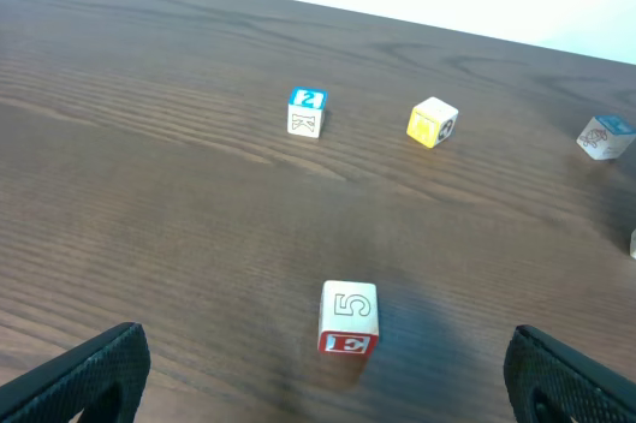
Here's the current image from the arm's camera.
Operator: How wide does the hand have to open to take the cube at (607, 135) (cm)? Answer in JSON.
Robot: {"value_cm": 4.1}
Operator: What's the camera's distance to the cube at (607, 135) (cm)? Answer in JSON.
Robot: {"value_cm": 35.3}
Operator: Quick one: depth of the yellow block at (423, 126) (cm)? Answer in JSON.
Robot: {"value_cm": 34.9}
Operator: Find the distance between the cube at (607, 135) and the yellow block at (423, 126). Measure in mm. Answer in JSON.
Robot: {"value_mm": 170}
